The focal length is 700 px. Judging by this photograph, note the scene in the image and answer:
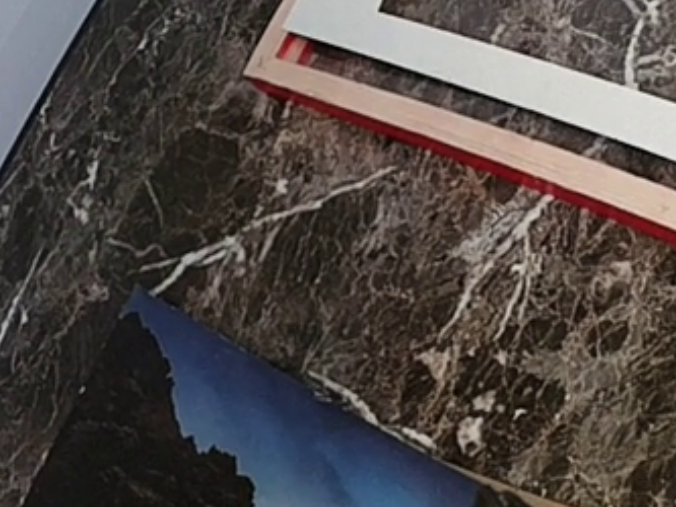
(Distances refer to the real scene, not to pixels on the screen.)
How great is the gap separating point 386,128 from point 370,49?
54 mm

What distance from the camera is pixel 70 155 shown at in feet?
1.444

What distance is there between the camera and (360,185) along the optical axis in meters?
0.347

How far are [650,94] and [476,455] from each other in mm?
177

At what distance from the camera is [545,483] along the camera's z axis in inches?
10.75

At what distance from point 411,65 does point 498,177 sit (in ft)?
0.257

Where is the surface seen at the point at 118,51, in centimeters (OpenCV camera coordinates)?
(-15.0, -14.0, 45.1)

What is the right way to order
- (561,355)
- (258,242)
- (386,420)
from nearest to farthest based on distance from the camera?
1. (561,355)
2. (386,420)
3. (258,242)

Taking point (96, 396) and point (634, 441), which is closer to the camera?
point (634, 441)

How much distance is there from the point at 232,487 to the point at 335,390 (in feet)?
0.226

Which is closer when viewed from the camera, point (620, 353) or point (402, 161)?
point (620, 353)

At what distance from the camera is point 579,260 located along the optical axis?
0.963 ft

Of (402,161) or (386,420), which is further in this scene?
(402,161)

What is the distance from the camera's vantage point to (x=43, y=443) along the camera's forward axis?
1.246ft

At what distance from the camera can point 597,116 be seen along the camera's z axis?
0.306 meters

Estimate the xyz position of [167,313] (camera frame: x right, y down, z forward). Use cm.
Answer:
(-9.0, 3.3, 36.2)

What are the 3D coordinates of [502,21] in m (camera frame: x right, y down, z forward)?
(0.087, -0.115, 0.338)

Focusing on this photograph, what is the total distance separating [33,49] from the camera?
0.479 m

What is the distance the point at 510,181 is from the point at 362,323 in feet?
0.309

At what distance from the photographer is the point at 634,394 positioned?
0.882ft

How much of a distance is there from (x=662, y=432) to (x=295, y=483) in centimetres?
16.2

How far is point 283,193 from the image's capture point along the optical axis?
1.195ft

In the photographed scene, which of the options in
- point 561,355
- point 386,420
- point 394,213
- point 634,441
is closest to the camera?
point 634,441
